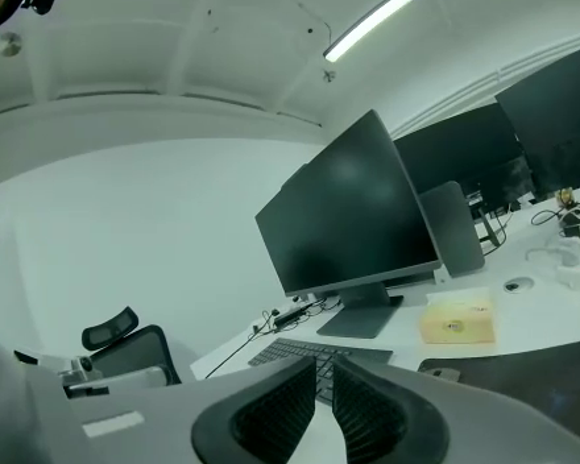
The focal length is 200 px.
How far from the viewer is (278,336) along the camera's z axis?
64.8 centimetres

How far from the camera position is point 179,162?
1848 mm

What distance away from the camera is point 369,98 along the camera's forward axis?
2861 millimetres

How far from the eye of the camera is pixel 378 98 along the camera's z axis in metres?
2.743

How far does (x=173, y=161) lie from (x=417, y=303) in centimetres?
220.2

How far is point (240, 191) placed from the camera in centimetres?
207.4

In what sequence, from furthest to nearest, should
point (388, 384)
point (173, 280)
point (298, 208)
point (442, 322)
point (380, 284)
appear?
point (173, 280), point (298, 208), point (380, 284), point (442, 322), point (388, 384)

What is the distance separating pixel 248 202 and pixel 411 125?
2.517m

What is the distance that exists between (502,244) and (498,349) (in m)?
0.473

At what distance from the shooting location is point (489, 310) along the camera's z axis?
17.9 cm

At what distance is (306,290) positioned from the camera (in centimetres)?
59.4

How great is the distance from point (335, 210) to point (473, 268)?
1.270 ft

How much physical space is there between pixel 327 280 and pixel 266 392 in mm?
464

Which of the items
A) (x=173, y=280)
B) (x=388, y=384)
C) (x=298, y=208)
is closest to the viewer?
(x=388, y=384)

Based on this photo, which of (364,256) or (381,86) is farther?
(381,86)

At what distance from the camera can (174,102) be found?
2143 mm

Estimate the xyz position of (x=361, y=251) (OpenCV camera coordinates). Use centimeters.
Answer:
(15.4, 3.9, 40.5)

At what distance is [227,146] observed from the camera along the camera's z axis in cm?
225.0

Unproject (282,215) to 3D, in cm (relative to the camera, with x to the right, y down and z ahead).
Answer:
(-2.2, -5.0, 60.3)

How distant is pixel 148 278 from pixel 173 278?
0.186 m

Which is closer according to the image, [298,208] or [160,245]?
[298,208]

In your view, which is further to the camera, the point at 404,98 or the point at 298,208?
the point at 404,98

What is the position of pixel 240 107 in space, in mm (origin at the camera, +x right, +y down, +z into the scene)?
(-750, -1806, 2719)
